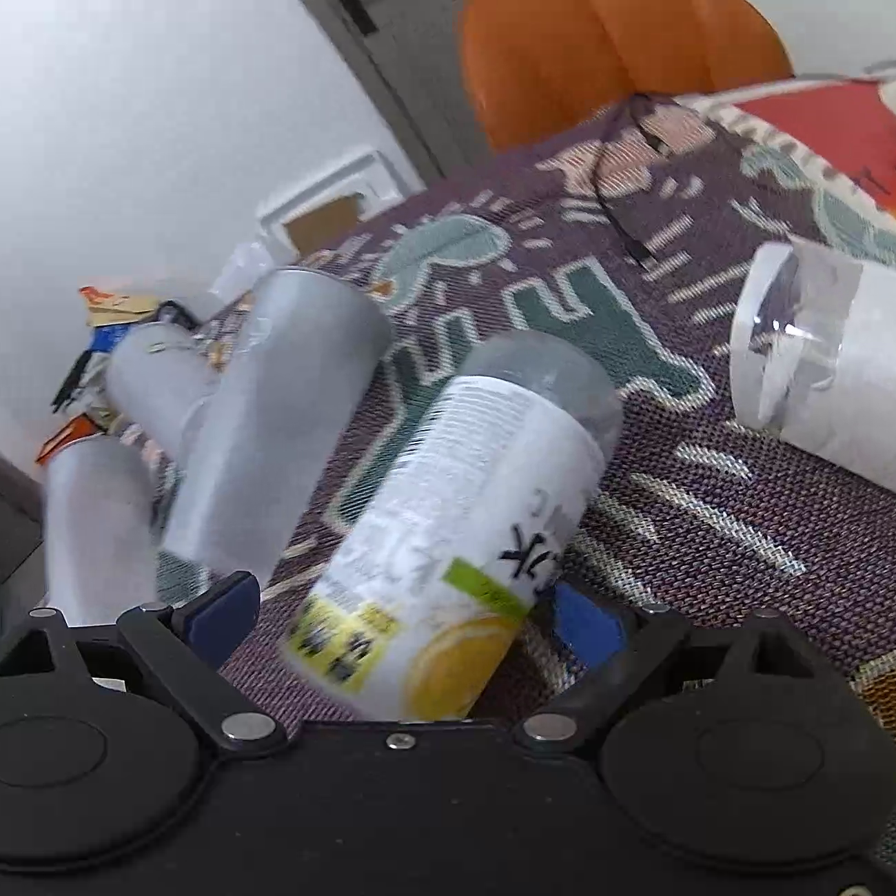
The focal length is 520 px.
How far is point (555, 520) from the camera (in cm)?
13.6
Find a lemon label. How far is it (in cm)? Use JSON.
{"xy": [455, 545], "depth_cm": 12.9}
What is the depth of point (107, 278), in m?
1.639
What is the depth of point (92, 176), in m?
1.337
